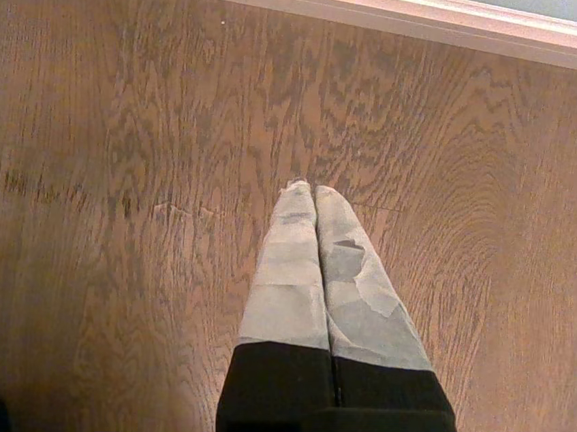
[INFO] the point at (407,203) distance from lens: 59.9 cm
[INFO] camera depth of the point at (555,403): 63.4 cm
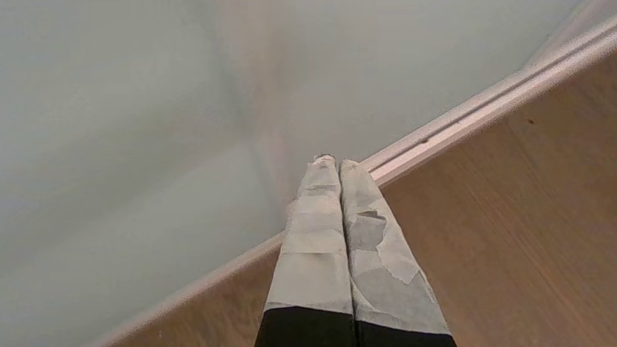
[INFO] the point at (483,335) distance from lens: 85.2 cm
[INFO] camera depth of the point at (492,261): 91.0 cm
